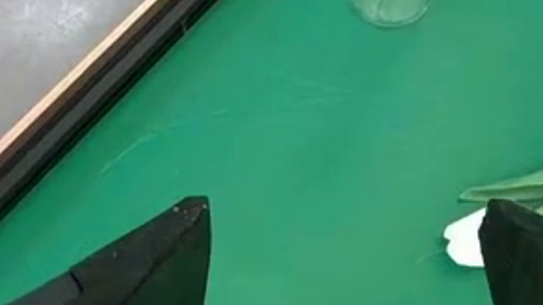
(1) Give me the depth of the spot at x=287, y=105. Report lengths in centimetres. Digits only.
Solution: 36.8
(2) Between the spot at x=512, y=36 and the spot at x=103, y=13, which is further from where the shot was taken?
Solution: spot at x=103, y=13
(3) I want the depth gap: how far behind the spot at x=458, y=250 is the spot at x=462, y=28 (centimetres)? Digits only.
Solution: 5.3
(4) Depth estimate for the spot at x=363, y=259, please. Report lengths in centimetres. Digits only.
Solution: 33.6
